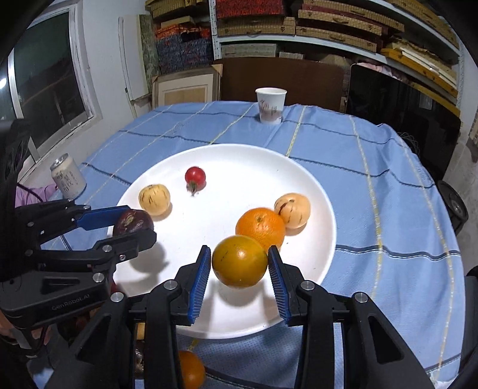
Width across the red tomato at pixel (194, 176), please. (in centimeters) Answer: 2.6 cm.
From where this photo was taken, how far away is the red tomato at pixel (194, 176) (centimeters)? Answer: 23.5 cm.
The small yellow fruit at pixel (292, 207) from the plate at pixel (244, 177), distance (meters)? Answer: 0.101 m.
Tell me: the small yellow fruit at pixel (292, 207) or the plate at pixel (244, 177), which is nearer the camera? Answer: The small yellow fruit.
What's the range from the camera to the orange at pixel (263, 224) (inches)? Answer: 6.3 in.
